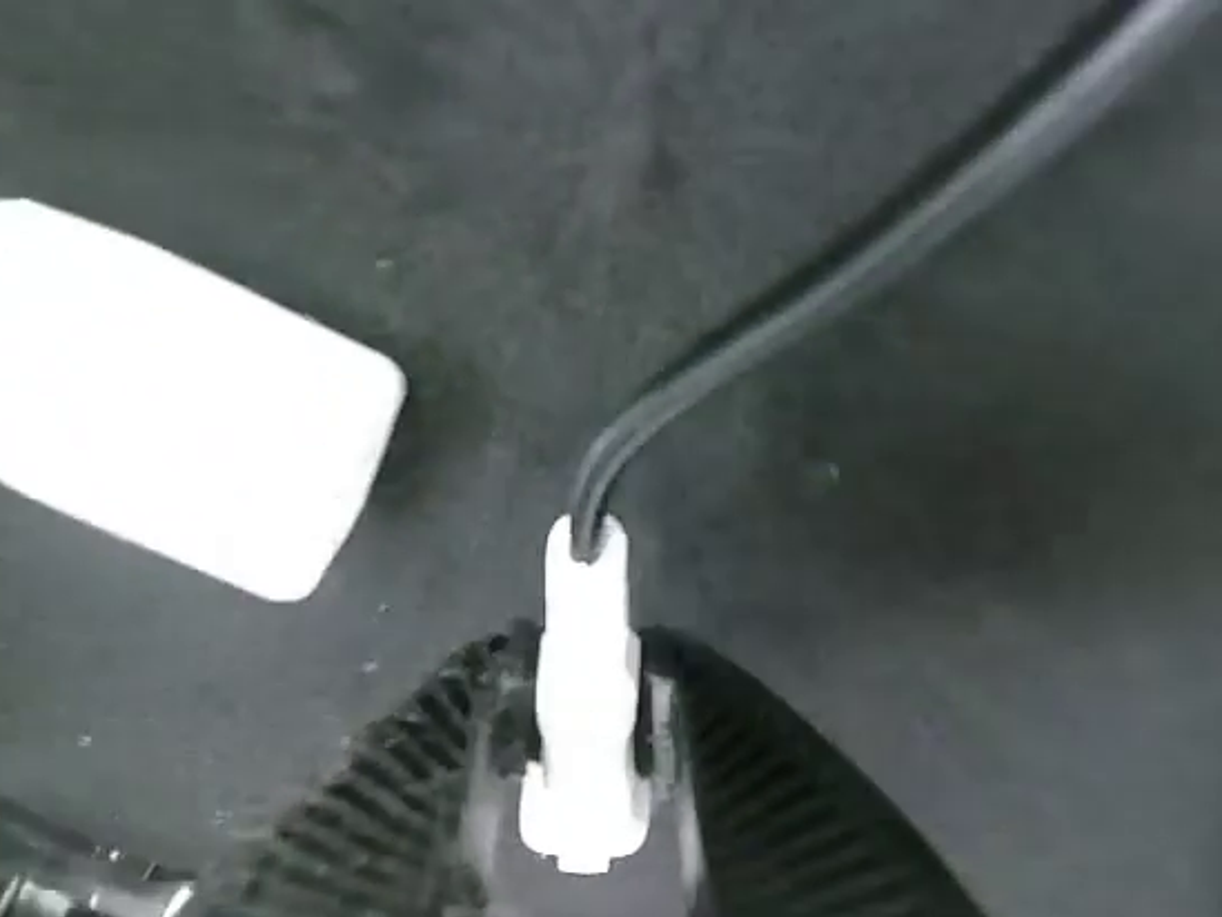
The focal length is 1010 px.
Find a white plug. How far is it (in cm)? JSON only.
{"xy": [584, 813], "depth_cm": 12.7}
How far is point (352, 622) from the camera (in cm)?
17.4
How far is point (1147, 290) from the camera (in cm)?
10.6
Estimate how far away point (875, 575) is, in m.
0.143
